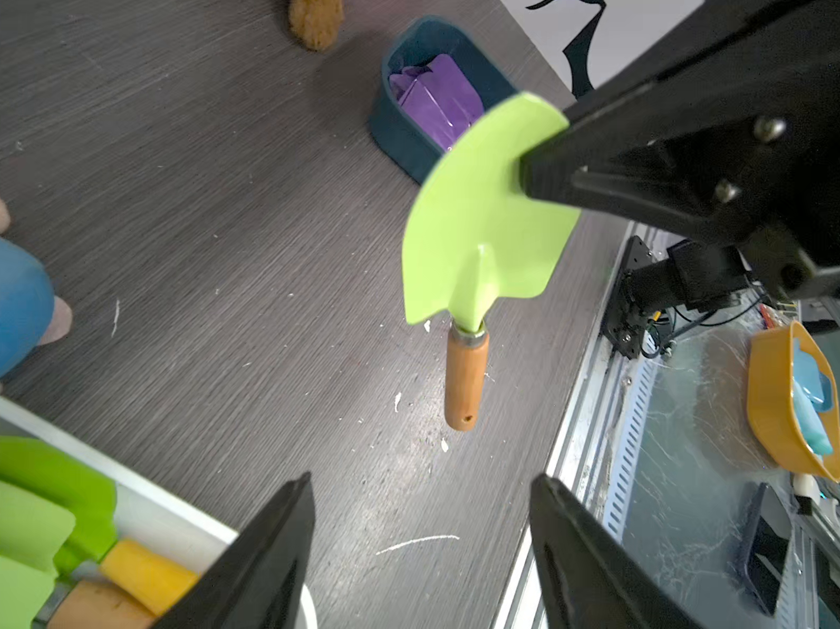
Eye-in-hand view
Only counting the approach direction, the yellow handle at pixel <147, 575> is forward of the fingertip plane by 1.7 in.
Projected onto the approach axis, the distance from the fingertips to the wooden handle at pixel <467, 346> comes to 3.1 in.
Lining my fingers up with the yellow handle at pixel <147, 575> takes a sideways move of 5.5 in left.
The off-center distance of the wooden handle at pixel <467, 346> from the gripper centerline is 1.0 in right.
For alignment with the shovel at pixel <485, 239>, the direction of travel is right.
Only counting the approach direction, the shovel at pixel <485, 239> is forward of the fingertip plane by 2.6 in.
